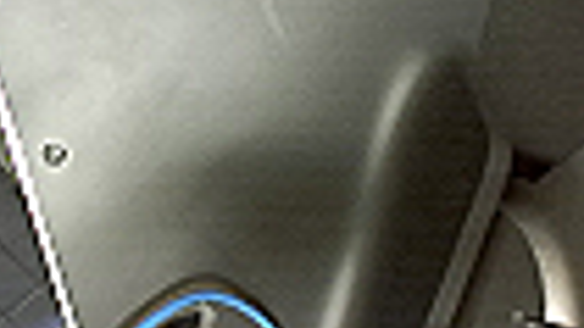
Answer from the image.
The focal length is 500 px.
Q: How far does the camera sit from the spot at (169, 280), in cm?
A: 22.6 centimeters
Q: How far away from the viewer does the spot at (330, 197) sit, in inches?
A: 9.4 inches
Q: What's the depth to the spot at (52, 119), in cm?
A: 20.7 centimeters
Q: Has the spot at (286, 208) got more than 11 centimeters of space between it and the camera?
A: yep
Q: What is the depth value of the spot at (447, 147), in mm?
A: 224 millimeters
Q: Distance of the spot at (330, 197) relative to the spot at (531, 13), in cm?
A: 17.0 centimeters
